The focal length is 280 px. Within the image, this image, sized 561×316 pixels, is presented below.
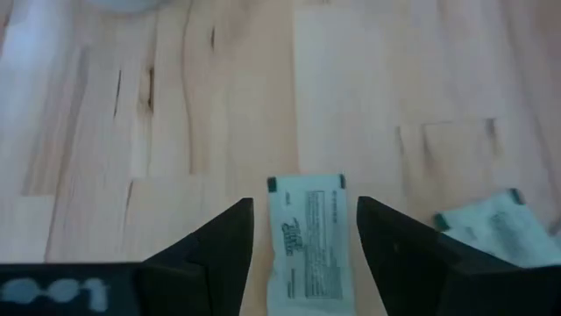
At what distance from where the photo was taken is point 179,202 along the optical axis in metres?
0.133

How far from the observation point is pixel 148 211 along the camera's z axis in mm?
135

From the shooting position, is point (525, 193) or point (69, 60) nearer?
point (525, 193)

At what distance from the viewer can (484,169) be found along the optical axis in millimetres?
111

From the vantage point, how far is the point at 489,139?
11.4cm

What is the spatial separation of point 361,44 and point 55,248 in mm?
180

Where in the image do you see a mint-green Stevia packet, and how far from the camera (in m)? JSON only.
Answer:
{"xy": [306, 235], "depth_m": 0.118}

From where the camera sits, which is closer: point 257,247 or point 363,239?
point 363,239

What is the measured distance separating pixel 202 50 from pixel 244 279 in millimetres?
119

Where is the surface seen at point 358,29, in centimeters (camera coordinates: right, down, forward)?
(3.7, -6.4, 13.7)

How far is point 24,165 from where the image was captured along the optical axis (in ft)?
0.512

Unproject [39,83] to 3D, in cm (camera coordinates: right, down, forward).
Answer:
(-14.7, -4.7, 16.9)

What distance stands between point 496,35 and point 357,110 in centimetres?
6.9

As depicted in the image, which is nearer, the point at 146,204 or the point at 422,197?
the point at 422,197

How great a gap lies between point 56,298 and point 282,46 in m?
0.135

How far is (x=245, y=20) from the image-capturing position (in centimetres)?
15.1

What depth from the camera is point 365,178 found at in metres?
0.119

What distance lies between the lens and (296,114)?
0.436 ft
